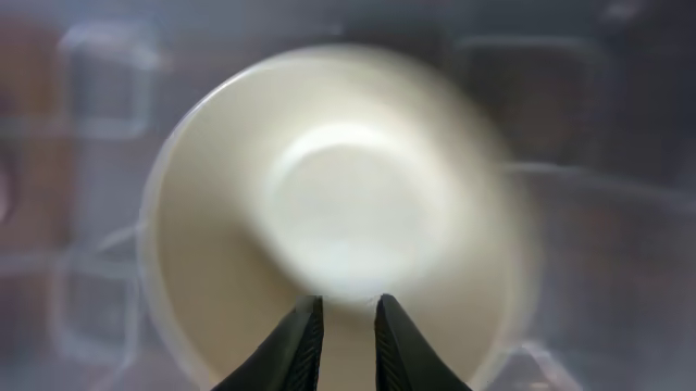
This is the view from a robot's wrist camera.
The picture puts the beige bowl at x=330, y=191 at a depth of 0.214 m.
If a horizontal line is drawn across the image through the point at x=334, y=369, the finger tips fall above it.
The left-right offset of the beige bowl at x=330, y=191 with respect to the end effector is 0.010 m left.
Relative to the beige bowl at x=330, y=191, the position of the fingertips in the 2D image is lower.
